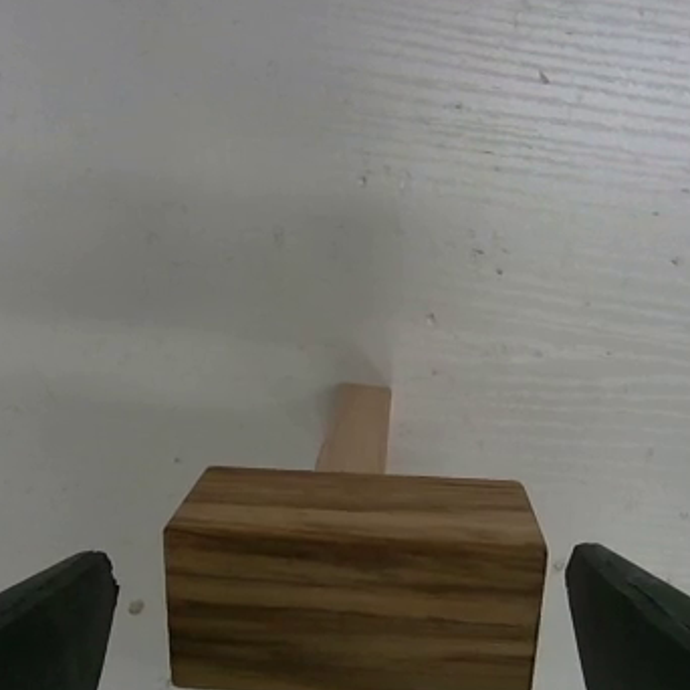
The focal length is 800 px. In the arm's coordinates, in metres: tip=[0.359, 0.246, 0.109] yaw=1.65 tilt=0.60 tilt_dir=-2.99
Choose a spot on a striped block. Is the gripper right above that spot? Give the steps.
Striped block: at (354, 628)
Where the gripper would land: (339, 564)
Gap right in the picture ≈ 0.005 m
Gap up in the picture ≈ -0.001 m
Picture right, in the arm's axes = (cos(yaw), sin(yaw)) = (cos(1.65), sin(1.65)) = (-0.079, 0.997)
Picture up, in the arm's axes = (-sin(yaw), cos(yaw)) = (-0.997, -0.079)
Move = gap right · picture right + gap up · picture up = 0.005 · (-0.079, 0.997) + (-0.001) · (-0.997, -0.079) = (0.001, 0.005) m
Goal = tip + move = (0.359, 0.246) + (0.001, 0.005) = (0.360, 0.251) m
Distance to move = √(0.001² + 0.005²) = 0.005 m
Lined up (within 0.02 m)? 0.005 < 0.02, so yes
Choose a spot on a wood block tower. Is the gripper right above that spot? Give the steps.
Wood block tower: at (362, 426)
Where the gripper would land: (339, 564)
Gap right in the picture ≈ 0.001 m
Gap up in the picture ≈ 0.012 m
Picture right, in the arm's axes = (cos(yaw), sin(yaw)) = (cos(1.65), sin(1.65)) = (-0.079, 0.997)
Picture up, in the arm's axes = (-sin(yaw), cos(yaw)) = (-0.997, -0.079)
Move = gap right · picture right + gap up · picture up = 0.001 · (-0.079, 0.997) + 0.012 · (-0.997, -0.079) = (-0.012, 0.000) m
Goal = tip + move = (0.359, 0.246) + (-0.012, 0.000) = (0.347, 0.246) m
Distance to move = √((-0.012)² + 0.000²) = 0.012 m
Lined up (within 0.02 m)? 0.012 < 0.02, so yes
